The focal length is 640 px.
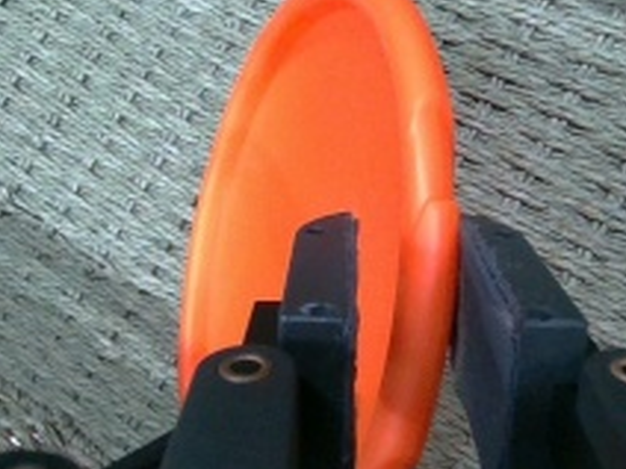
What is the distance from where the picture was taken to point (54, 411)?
0.240 metres

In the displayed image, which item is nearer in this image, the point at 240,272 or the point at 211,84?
the point at 240,272

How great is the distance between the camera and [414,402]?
3.62 inches

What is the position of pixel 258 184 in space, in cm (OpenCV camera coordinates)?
(-1.7, -1.6, 21.0)

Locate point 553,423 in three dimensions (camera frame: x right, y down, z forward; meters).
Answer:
(0.028, 0.022, 0.073)

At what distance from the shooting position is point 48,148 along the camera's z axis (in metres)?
0.262

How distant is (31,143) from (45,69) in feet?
0.105

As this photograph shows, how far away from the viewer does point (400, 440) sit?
0.303 feet

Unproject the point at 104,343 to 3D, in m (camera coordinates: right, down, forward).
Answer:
(-0.076, 0.040, 0.239)

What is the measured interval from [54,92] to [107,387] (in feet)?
0.398

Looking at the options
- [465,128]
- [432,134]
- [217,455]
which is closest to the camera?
[217,455]

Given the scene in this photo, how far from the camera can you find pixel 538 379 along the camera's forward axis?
0.072 meters

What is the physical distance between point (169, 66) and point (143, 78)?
0.47 inches

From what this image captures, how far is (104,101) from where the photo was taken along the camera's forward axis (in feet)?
0.848

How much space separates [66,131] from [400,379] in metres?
0.212

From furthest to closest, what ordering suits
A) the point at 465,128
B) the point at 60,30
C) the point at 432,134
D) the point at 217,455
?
the point at 60,30 → the point at 465,128 → the point at 432,134 → the point at 217,455

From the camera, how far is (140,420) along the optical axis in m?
0.230

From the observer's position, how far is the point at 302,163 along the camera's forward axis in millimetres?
194

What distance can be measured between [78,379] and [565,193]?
0.604 feet

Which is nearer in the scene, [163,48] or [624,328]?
[624,328]

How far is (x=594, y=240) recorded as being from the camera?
0.200 metres

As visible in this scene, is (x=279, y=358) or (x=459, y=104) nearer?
(x=279, y=358)
